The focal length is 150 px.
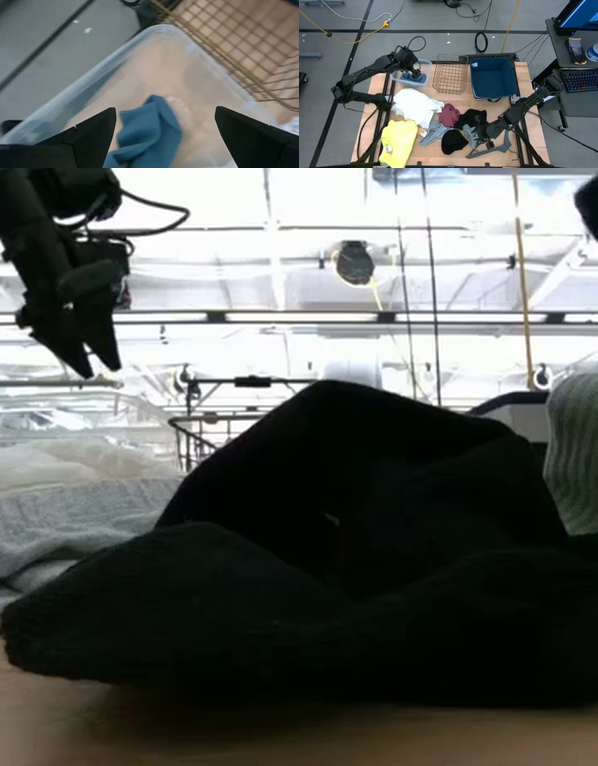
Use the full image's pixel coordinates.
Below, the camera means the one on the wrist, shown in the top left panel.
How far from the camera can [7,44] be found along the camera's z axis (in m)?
1.408

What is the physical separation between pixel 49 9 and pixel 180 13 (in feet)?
5.373

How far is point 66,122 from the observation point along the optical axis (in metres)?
0.314

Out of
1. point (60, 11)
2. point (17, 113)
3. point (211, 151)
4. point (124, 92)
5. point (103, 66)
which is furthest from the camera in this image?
point (60, 11)

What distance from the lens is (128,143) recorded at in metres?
0.271

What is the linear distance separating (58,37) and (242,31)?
1.499m

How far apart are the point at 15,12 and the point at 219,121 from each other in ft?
6.955

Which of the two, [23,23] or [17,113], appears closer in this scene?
[17,113]

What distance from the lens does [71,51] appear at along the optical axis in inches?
51.58

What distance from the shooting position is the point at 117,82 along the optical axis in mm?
326

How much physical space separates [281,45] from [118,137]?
37.3cm

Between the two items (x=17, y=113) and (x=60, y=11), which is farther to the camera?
(x=60, y=11)

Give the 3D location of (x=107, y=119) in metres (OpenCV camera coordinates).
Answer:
(-0.026, 0.020, 0.090)

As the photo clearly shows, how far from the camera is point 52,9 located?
145.7 centimetres

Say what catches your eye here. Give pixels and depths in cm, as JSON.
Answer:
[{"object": "blue cloth", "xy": [149, 130], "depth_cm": 26.5}]

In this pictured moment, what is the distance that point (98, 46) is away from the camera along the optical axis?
128.9 cm

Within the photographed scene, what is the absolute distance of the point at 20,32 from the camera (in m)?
1.425

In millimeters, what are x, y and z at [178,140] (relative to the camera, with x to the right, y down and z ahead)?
(48, 97, 265)
